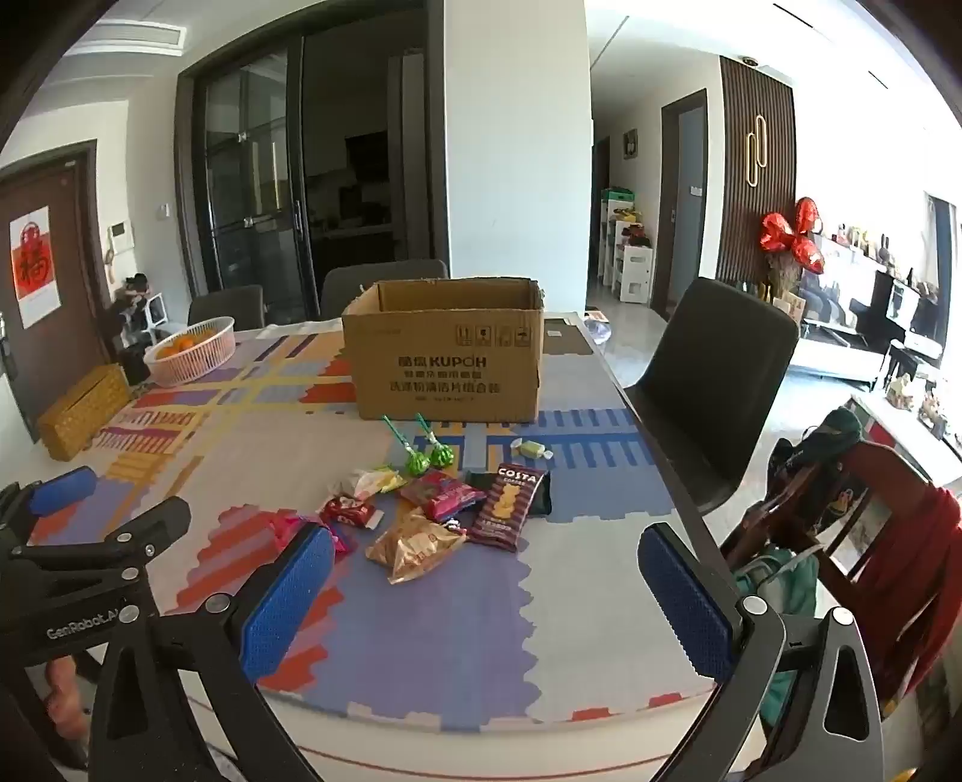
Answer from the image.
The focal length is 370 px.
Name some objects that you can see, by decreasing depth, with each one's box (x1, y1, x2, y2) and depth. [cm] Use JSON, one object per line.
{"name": "red balloon", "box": [760, 212, 795, 252], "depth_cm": 170.7}
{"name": "black chair", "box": [320, 259, 449, 319], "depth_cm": 94.2}
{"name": "black chair", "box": [188, 285, 265, 331], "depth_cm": 90.1}
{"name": "black chair", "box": [627, 278, 798, 514], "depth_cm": 72.5}
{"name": "white plastic basket", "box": [144, 317, 236, 387], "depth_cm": 59.7}
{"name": "wrapped green candy", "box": [510, 438, 553, 460], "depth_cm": 40.9}
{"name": "brown cardboard box", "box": [343, 278, 544, 422], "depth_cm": 40.8}
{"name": "green lollipop", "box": [416, 413, 455, 469], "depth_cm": 38.9}
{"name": "green lollipop", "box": [382, 415, 430, 477], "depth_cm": 37.8}
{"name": "red candy packet", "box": [399, 470, 486, 522], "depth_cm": 32.5}
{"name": "red candy packet", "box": [320, 495, 384, 529], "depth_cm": 32.1}
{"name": "maroon Costa snack packet", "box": [468, 463, 545, 552], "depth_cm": 31.7}
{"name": "gold snack bag", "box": [366, 508, 466, 585], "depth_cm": 26.6}

